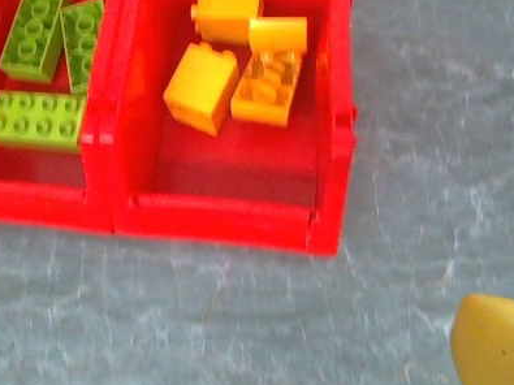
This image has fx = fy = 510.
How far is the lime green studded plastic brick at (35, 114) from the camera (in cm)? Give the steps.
True size ≈ 3.6 cm
Edges: (34, 147), (37, 93)
Apparent size = sqrt((37 - 34)^2 + (147 - 93)^2) = 54 px
Depth = focal length * true size / apparent size = 510 * 3.6 / 54 = 34.0 cm
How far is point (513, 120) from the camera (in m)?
0.30
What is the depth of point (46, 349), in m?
0.30
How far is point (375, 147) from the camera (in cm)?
30.5
